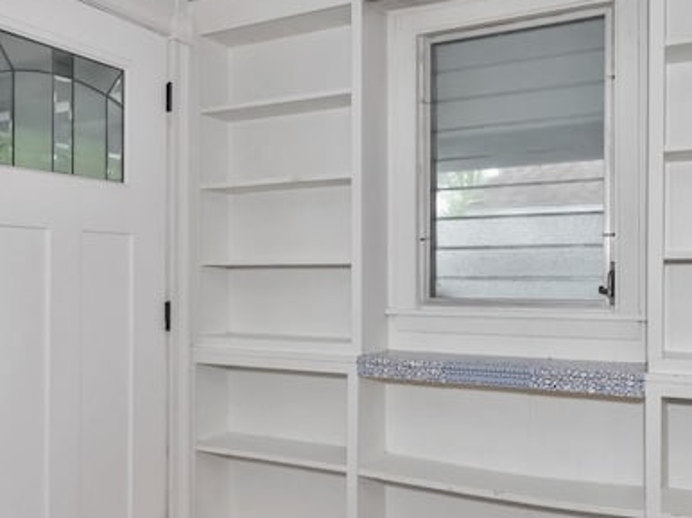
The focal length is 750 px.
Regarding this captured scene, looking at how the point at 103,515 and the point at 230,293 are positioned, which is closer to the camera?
the point at 103,515

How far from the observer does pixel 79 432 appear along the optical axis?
2.53 metres

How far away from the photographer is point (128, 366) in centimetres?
274

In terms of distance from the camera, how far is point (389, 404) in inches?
116

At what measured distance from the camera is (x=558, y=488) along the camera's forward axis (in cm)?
252

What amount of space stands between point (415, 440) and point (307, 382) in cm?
51

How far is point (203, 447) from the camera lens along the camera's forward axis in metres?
3.00

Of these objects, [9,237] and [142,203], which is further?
[142,203]

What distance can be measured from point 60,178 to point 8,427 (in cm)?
82

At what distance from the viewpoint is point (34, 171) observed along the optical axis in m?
2.37

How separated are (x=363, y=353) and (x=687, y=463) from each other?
112cm

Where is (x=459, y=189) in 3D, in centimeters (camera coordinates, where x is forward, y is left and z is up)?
(285, -43, 26)

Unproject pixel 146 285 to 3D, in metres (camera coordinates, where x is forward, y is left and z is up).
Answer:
(2.81, 0.76, -0.10)

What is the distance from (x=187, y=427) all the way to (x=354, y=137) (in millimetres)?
1331

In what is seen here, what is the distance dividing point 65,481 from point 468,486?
1.36 meters

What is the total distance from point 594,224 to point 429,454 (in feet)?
3.42

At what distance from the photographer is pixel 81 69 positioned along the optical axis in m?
2.56

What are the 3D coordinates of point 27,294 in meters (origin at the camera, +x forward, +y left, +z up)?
(2.34, 1.02, -0.11)

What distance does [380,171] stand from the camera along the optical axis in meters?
2.87

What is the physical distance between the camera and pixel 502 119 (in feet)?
9.11

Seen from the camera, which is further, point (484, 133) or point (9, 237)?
point (484, 133)
